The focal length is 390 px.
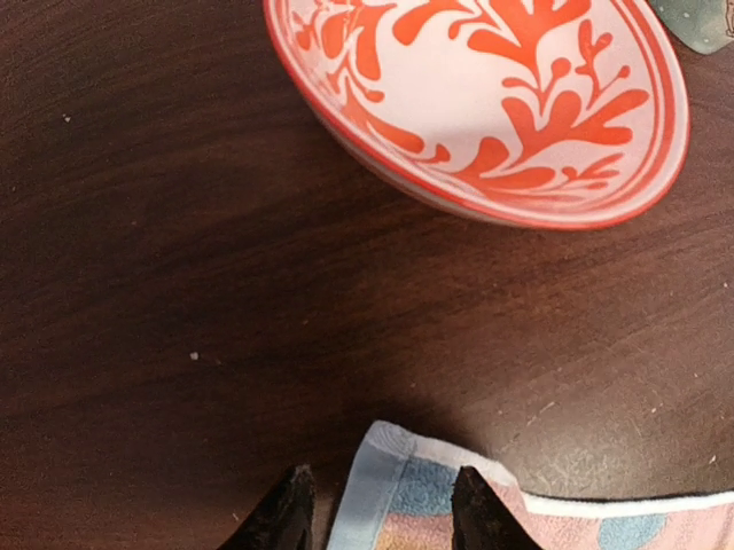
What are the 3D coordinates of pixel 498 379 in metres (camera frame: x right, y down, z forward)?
(0.041, 0.031, 0.123)

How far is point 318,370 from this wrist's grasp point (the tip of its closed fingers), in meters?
0.04

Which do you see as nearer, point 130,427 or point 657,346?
point 130,427

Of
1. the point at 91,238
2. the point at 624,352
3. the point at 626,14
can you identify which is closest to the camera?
the point at 626,14

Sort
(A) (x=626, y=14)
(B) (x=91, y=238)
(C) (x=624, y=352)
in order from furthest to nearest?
(C) (x=624, y=352) → (B) (x=91, y=238) → (A) (x=626, y=14)

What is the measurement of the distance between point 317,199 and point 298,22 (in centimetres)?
5.7

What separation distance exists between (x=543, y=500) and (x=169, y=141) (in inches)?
7.40

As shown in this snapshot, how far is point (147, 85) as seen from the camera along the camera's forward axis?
0.12 meters

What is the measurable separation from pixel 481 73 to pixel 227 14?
103 millimetres

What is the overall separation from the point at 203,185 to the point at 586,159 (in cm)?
11.9

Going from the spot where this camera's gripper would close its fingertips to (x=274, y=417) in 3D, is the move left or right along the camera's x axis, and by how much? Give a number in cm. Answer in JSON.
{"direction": "left", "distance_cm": 3.3}

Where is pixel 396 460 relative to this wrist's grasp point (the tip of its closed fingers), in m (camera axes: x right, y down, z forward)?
(0.004, -0.003, 0.011)

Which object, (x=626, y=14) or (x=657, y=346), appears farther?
(x=657, y=346)

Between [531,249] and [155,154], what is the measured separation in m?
0.14

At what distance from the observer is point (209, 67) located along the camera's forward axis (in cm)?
11.8

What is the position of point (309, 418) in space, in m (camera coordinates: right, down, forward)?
(-0.021, 0.041, 0.114)

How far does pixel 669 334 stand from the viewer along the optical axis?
13.6 cm

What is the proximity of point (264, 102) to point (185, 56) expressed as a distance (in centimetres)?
4.2

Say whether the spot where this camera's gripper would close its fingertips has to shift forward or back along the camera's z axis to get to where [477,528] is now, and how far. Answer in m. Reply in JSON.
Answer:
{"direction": "back", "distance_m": 0.028}

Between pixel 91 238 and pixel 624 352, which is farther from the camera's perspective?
pixel 624 352

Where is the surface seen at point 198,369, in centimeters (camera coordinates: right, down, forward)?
(-5.6, 2.6, 11.1)

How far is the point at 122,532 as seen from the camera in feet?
0.33

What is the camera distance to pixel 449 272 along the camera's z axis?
0.12 metres

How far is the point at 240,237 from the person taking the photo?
0.12m

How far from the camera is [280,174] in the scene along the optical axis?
0.12m

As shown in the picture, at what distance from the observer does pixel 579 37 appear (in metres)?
0.10

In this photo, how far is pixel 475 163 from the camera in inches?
4.31
